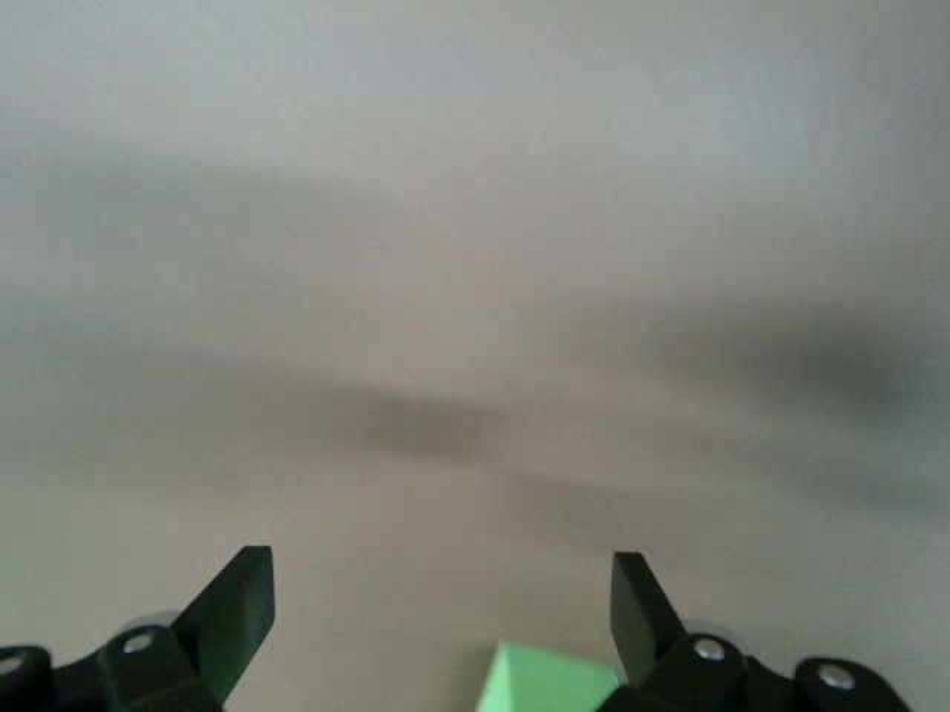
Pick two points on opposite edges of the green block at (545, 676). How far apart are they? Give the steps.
Real size ~ 6.4 cm
Edge pixels: (489, 676), (616, 676)
Size in the image = 616 - 489 = 127 px
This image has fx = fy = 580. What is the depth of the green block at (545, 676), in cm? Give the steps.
Depth = focal length * real size / size in the image = 580 * 6.4 / 127 = 29.2 cm
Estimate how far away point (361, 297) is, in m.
0.24
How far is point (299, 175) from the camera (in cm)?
22.3
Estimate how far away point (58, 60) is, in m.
0.21
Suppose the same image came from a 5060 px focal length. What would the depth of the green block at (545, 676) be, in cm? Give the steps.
Depth = focal length * real size / size in the image = 5060 * 6.4 / 127 = 255.0 cm
